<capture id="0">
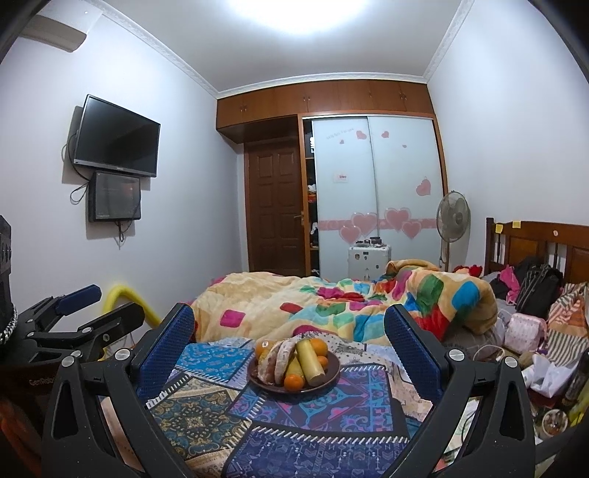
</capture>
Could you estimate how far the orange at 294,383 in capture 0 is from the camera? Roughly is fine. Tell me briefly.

Somewhere near 0.3 m.

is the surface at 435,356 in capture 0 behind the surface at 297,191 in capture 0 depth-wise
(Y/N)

N

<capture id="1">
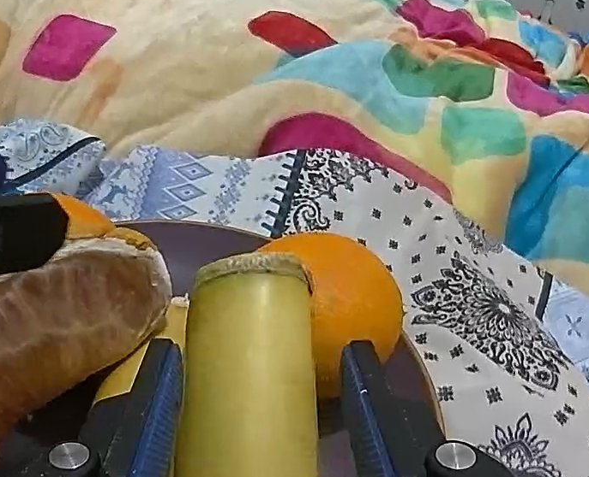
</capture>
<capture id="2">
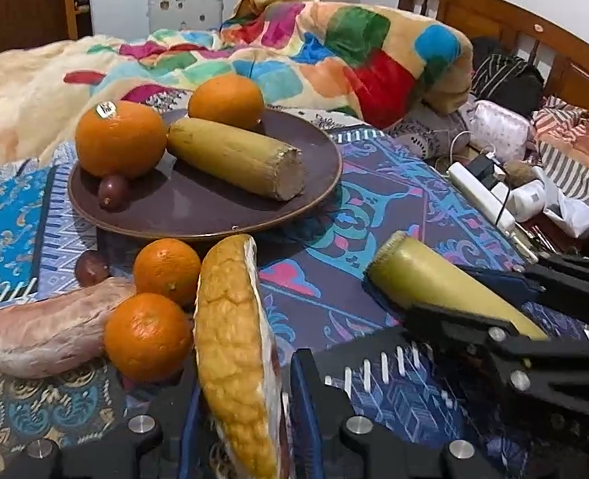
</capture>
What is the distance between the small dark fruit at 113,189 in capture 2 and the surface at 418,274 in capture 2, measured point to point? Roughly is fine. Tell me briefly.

Best guess: 0.2 m.

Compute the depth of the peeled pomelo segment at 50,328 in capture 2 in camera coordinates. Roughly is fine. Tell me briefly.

It's roughly 0.1 m from the lens.

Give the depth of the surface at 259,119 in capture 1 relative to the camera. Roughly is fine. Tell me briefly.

0.4 m, roughly.

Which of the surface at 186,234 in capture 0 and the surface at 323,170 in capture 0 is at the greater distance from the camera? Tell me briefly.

The surface at 323,170 in capture 0 is the more distant one.

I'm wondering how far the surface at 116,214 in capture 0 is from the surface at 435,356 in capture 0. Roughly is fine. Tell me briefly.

About 1.5 m, straight-line.

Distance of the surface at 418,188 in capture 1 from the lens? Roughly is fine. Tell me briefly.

Roughly 0.3 m from the viewpoint.

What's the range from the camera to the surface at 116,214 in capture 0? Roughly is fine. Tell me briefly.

I'd estimate 1.1 m.

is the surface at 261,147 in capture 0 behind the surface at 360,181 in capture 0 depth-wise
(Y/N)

Y

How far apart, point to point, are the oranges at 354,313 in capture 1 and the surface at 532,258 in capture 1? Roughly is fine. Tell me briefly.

Close to 0.3 m.

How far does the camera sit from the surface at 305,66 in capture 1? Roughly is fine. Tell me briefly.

It's about 0.4 m away.

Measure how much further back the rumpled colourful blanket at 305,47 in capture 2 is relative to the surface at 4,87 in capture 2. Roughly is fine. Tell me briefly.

Around 0.3 m, I think.

